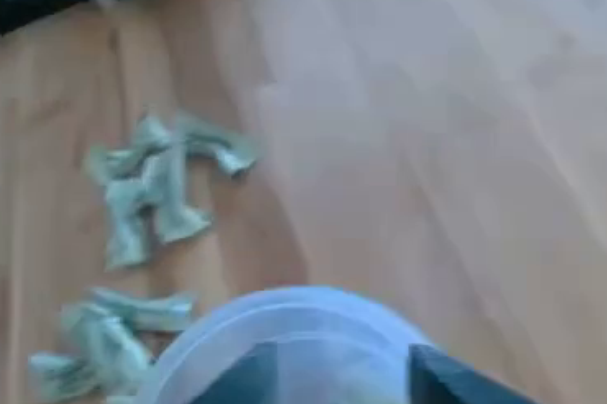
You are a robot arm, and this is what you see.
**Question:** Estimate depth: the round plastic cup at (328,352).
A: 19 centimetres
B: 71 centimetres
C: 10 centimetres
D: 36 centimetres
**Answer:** A

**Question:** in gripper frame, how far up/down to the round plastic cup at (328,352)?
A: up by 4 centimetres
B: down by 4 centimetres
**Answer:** B

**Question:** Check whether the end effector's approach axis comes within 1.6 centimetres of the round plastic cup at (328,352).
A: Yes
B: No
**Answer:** B

